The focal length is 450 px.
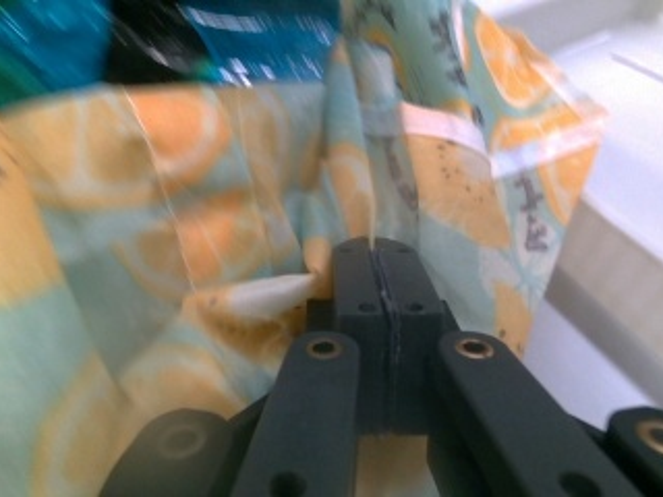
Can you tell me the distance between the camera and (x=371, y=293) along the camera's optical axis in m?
0.085

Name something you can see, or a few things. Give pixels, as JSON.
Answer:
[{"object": "chip bag", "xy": [243, 36]}, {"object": "fabric", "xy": [204, 239]}]

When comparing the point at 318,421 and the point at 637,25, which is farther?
the point at 637,25

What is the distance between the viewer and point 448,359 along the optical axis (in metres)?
0.068

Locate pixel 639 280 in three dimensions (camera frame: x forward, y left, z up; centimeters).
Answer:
(13.5, -9.3, -1.0)

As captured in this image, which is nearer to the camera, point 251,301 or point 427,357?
point 427,357

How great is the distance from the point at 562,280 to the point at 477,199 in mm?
67

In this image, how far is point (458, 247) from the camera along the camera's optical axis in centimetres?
11.6

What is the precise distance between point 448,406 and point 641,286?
105mm

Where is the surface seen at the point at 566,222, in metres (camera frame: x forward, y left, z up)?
(0.138, -0.072, 0.008)

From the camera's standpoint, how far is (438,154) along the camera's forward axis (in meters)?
0.121

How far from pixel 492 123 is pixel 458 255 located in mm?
46

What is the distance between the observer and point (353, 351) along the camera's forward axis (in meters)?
0.069

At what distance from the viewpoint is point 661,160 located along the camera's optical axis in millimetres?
198

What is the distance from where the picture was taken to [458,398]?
0.204 ft

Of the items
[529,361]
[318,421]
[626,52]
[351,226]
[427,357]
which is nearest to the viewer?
[318,421]

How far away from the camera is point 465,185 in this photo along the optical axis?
0.397ft

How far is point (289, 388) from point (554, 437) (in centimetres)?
3.3
